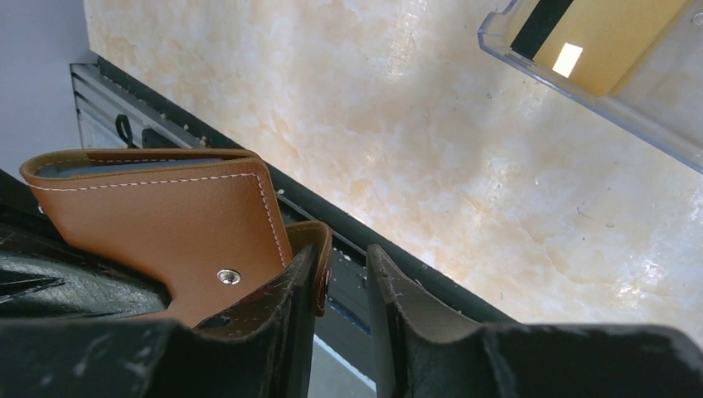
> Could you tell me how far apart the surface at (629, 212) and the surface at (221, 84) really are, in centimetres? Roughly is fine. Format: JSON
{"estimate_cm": 35}
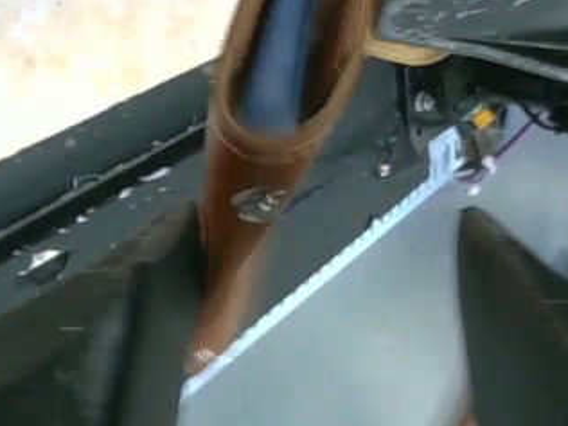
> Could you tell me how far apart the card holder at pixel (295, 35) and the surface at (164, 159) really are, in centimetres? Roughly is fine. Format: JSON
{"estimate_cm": 25}
